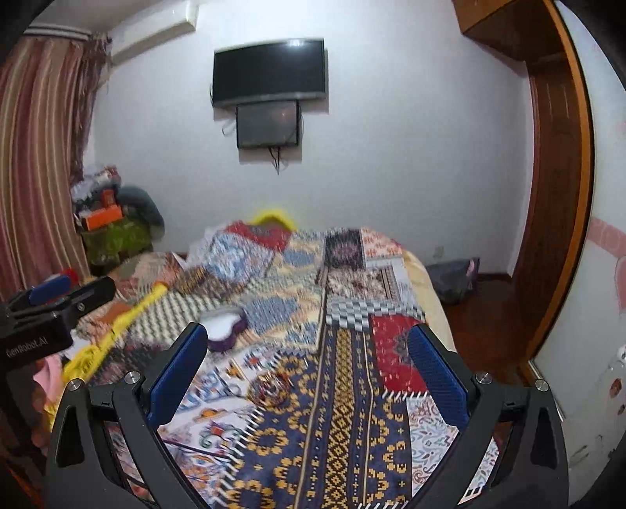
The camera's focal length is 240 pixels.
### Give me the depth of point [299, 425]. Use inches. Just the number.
8.4

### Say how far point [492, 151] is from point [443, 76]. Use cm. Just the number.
66.5

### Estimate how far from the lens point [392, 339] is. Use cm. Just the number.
39.0

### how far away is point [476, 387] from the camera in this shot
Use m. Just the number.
0.061

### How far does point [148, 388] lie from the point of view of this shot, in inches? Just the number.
2.4

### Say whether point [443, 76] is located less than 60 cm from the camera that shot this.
no

